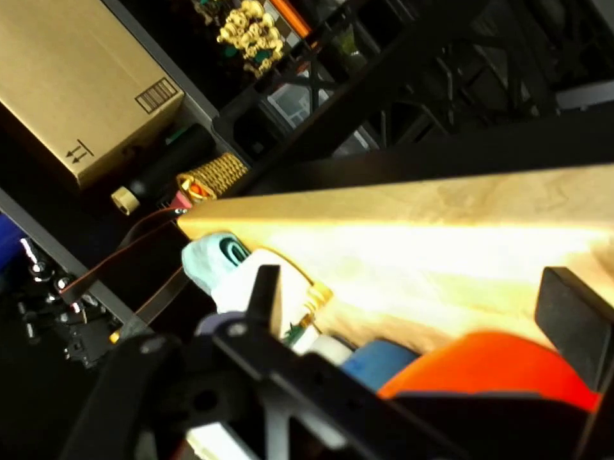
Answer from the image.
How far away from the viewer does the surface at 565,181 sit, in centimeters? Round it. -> 16 centimeters
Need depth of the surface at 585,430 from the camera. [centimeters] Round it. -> 7 centimeters
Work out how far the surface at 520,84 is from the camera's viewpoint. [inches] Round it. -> 37 inches
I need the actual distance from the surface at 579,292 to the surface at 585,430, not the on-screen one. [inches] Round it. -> 3 inches
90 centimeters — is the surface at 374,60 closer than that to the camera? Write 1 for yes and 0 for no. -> 1
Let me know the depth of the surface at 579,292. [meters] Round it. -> 0.13 meters
